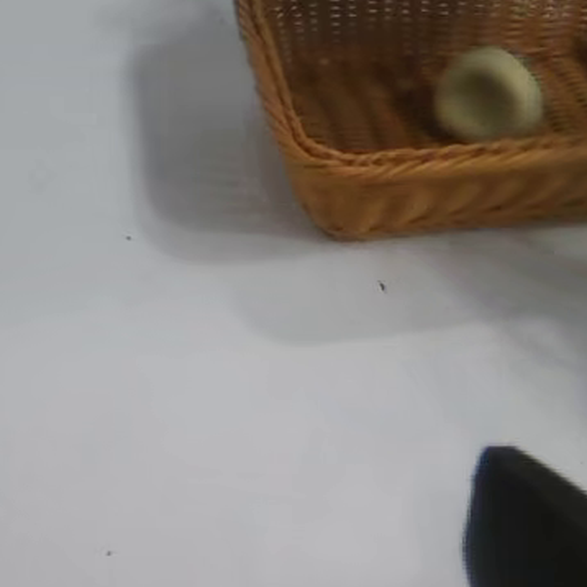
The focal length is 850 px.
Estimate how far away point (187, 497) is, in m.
0.354
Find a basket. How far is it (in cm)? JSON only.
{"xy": [450, 186], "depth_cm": 38.8}
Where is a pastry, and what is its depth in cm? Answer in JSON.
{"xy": [486, 91], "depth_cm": 45.1}
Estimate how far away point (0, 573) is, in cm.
33.5
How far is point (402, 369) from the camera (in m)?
0.392
